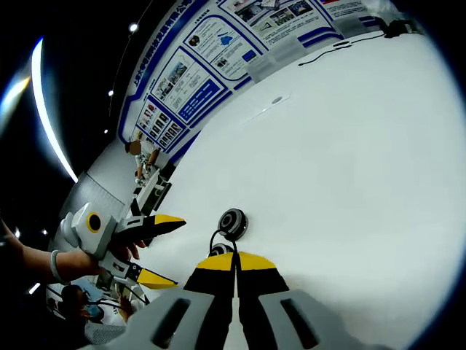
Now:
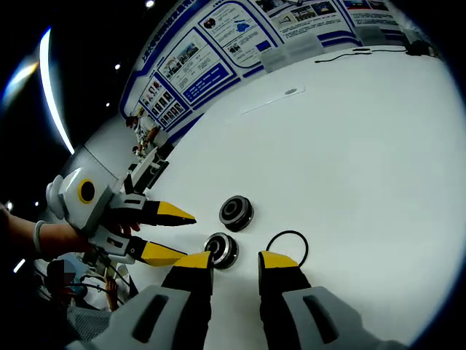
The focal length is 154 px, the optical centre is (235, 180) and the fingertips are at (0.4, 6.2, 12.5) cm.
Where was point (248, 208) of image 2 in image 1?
[242, 218]
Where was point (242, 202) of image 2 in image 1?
[236, 214]
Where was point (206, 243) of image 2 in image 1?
[208, 254]
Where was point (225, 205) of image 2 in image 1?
[222, 218]
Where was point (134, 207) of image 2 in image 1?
[135, 225]
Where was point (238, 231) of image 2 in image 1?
[235, 240]
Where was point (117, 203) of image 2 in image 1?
[121, 227]
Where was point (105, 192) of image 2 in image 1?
[110, 222]
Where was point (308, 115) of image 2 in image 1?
[294, 121]
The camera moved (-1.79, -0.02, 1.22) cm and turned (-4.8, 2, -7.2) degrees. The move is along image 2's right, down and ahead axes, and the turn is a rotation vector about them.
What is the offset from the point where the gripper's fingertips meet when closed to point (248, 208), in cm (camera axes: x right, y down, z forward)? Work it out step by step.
Match in image 1: (242, 218)
Lens distortion: small
Corrected for the turn = (242, 218) rotated by (4.8, -2, 7.2) degrees = (233, 205)
Parallax in x = 233 − 248 = -15 px
Pixels from centre = 233 − 235 = -2 px
Depth = (focal length × move right − pixels from centre × move ahead) ÷ parallax = (154 × (-1.79) − (-2) × 1.22) ÷ (-15) = (-275.66 − (-2.44)) ÷ (-15) = -273.22 ÷ (-15) = 18.2 cm
Right of the camera = (x − centre x) × depth ÷ focal length = (248 − 235) × 18.2 ÷ 154 = 1.5 cm
Down from the camera = (y − centre y) × depth ÷ focal length = (208 − 180) × 18.2 ÷ 154 = 3.3 cm
From the fingertips = (right, down, depth) − fingertips = (1.5, 3.3, 18.2) − (0.4, 6.2, 12.5) = (1.1, -2.9, 5.7) cm
Between the fingers? no
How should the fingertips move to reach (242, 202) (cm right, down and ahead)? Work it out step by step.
Match in image 1: (236, 214)
Lens distortion: small
Corrected for the turn = (236, 214) rotated by (4.8, -2, 7.2) degrees = (227, 200)
Parallax in x = 227 − 242 = -15 px
Pixels from centre = 227 − 235 = -8 px
Depth = (focal length × move right − pixels from centre × move ahead) ÷ parallax = (154 × (-1.79) − (-8) × 1.22) ÷ (-15) = (-275.66 − (-9.76)) ÷ (-15) = -265.9 ÷ (-15) = 17.7 cm
Right of the camera = (x − centre x) × depth ÷ focal length = (242 − 235) × 17.7 ÷ 154 = 0.8 cm
Down from the camera = (y − centre y) × depth ÷ focal length = (202 − 180) × 17.7 ÷ 154 = 2.5 cm
From the fingertips = (right, down, depth) − fingertips = (0.8, 2.5, 17.7) − (0.4, 6.2, 12.5) = (0.4, -3.7, 5.2) cm
Between the fingers? no
